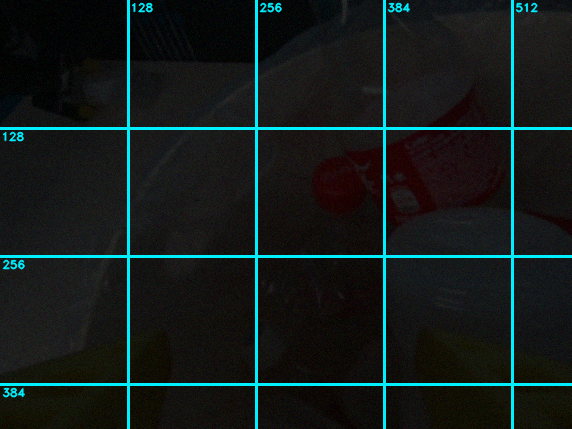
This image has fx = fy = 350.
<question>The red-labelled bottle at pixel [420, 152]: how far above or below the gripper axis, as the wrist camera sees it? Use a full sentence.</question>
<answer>Relative to where the jaws point in the wrist view, the red-labelled bottle at pixel [420, 152] is 3.4 cm up.</answer>
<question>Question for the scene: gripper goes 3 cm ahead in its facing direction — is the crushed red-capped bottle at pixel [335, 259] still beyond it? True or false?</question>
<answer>True.</answer>
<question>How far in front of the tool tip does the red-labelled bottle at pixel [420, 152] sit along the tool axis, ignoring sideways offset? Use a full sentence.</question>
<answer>The axial distance from the jaws to the red-labelled bottle at pixel [420, 152] is 6.9 cm.</answer>
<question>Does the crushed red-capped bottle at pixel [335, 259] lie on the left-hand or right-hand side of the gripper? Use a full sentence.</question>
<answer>To reach the crushed red-capped bottle at pixel [335, 259], the hand has to go right.</answer>
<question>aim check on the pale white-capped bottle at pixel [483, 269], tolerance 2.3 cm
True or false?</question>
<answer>False.</answer>
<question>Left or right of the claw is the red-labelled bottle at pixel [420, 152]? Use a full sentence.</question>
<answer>With respect to the fingers, the red-labelled bottle at pixel [420, 152] is located on the right.</answer>
